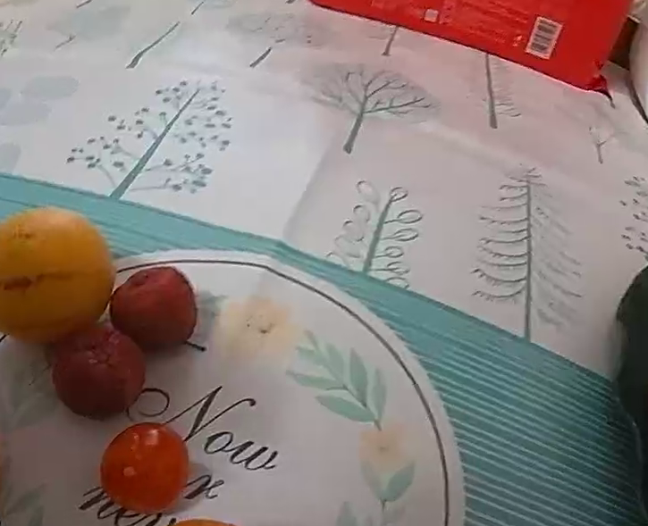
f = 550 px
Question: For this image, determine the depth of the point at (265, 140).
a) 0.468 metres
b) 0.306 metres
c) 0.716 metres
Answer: b

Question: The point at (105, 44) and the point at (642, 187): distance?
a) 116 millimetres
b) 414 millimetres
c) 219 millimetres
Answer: b

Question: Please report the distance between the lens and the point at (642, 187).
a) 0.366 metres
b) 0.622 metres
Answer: a

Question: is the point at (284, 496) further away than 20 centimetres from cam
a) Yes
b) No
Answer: b

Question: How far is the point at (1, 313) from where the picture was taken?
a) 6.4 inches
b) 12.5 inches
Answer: a

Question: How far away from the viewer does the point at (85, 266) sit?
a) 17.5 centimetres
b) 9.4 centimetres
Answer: a

